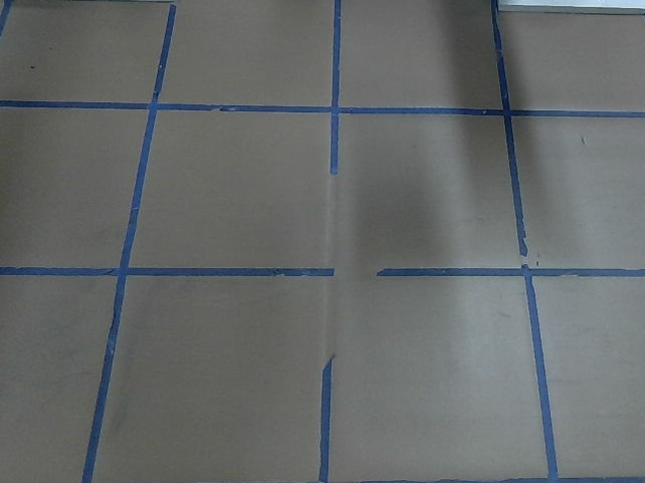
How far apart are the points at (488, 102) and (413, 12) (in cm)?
19.0
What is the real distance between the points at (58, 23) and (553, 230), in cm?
76.9
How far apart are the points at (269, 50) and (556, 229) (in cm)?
47.8
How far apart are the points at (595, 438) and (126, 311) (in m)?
0.55
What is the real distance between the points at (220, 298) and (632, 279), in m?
0.50
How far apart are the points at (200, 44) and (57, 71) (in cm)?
20.0
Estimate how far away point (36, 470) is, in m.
0.73
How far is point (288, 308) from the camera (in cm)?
82.7
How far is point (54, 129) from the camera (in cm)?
93.8
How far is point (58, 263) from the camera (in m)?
0.84
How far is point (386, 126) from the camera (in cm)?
95.6
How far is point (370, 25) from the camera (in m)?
1.05
